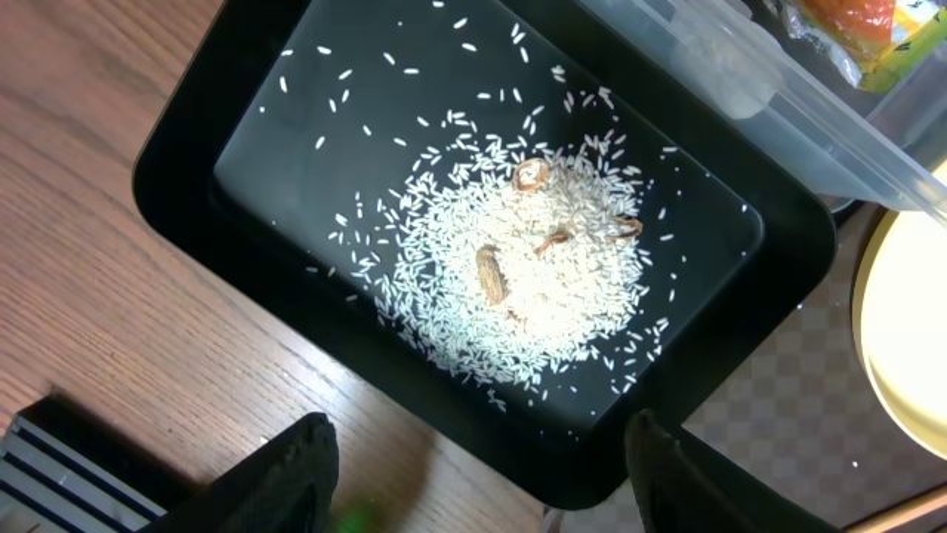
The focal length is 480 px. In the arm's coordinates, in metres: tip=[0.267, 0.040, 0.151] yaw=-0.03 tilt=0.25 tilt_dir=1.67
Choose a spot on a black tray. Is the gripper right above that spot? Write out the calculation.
Black tray: at (241, 193)
Spot straight below the gripper: (485, 272)
Offset right in the image ≈ -0.129 m
Offset up in the image ≈ 0.038 m
Image right, in the arm's axes = (cos(yaw), sin(yaw)) = (cos(-0.03), sin(-0.03)) = (1.000, -0.030)
Image up, in the arm's axes = (-sin(yaw), cos(yaw)) = (0.030, 1.000)
Move = offset right · image right + offset up · image up = -0.129 · (1.000, -0.030) + 0.038 · (0.030, 1.000) = (-0.128, 0.042) m
Goal = tip + move = (0.267, 0.040) + (-0.128, 0.042) = (0.139, 0.082) m
Length of the move = √((-0.128)² + 0.042²) = 0.135 m
Lined up (within 0.02 m)? 0.135 ≥ 0.02, so no
